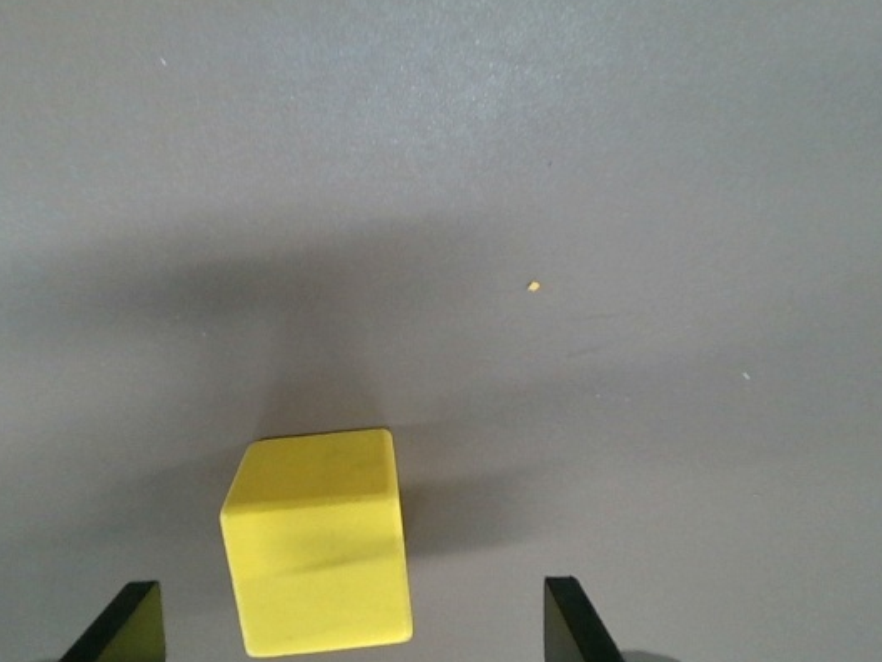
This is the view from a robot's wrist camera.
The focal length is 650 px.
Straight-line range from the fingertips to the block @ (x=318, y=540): 0.026 metres.
